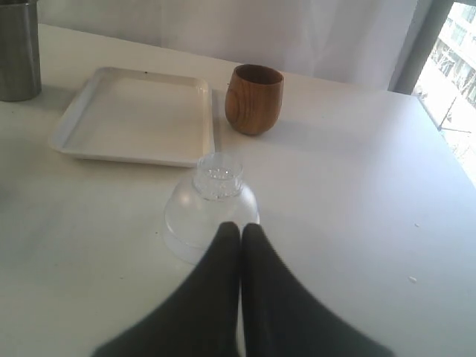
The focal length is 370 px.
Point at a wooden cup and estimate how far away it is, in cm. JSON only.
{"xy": [255, 98], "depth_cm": 46.3}
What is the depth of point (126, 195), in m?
0.369
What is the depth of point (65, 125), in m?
0.434
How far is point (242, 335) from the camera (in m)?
0.103
